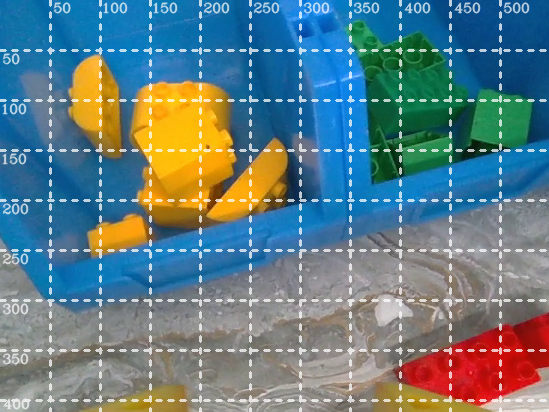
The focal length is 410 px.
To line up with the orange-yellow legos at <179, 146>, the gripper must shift left.
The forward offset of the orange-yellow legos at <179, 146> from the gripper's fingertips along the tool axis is 6 inches.
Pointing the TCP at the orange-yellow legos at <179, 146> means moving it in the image up.
